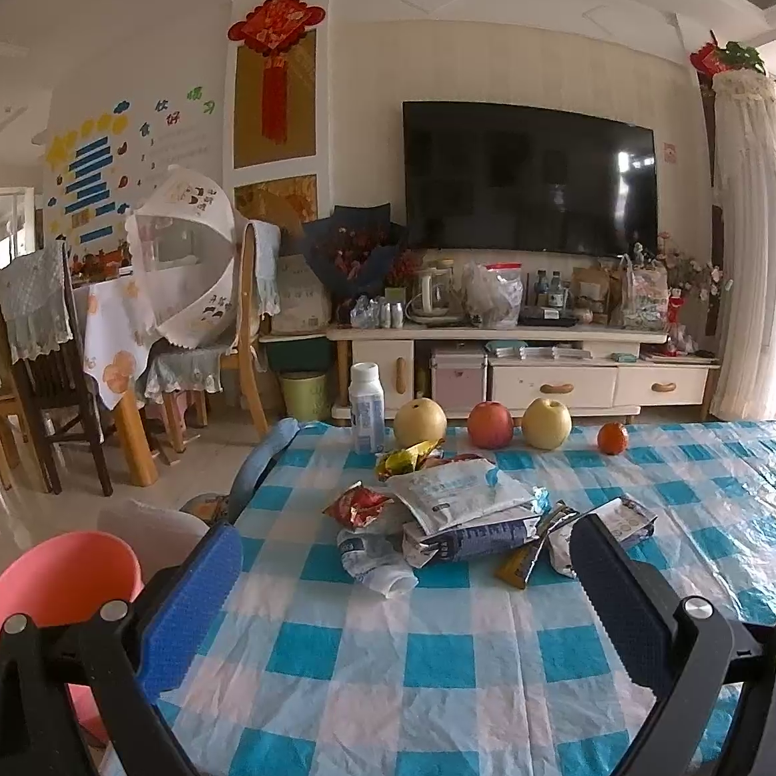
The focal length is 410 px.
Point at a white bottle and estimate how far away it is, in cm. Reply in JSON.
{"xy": [366, 410], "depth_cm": 58.8}
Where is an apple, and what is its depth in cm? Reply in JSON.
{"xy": [490, 425], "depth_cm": 60.1}
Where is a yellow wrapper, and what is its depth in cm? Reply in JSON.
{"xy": [408, 460], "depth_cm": 46.2}
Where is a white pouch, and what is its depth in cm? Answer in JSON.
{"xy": [458, 493], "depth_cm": 40.8}
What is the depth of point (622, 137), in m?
1.40
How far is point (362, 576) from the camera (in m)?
0.35
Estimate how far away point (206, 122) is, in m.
1.49
